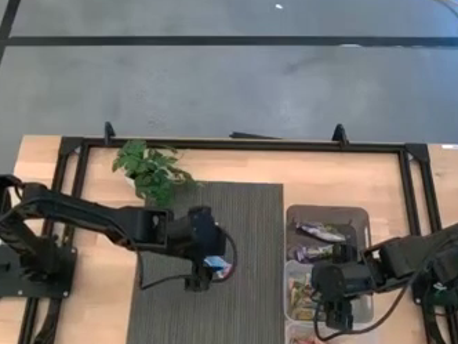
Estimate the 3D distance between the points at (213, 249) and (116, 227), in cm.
19.9
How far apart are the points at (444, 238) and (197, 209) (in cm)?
48.0
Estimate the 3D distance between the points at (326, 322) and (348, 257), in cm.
14.4
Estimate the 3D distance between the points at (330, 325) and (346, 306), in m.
0.062
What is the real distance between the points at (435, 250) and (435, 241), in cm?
1.6
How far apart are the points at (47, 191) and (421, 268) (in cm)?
61.9
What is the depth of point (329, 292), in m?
0.783
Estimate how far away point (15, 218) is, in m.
0.689
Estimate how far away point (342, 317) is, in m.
0.861
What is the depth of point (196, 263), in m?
0.918
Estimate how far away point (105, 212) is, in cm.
75.8
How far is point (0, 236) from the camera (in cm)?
78.3
